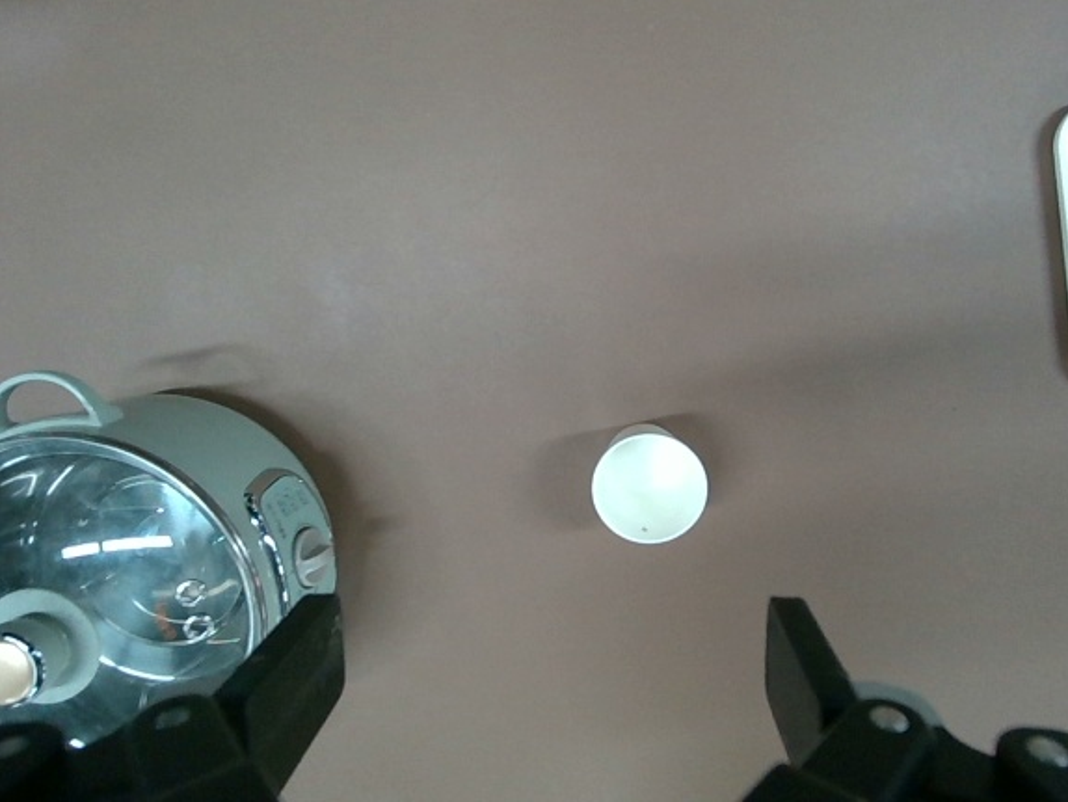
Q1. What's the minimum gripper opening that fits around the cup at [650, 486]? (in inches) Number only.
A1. 3.1

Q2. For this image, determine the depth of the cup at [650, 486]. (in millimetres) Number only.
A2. 489

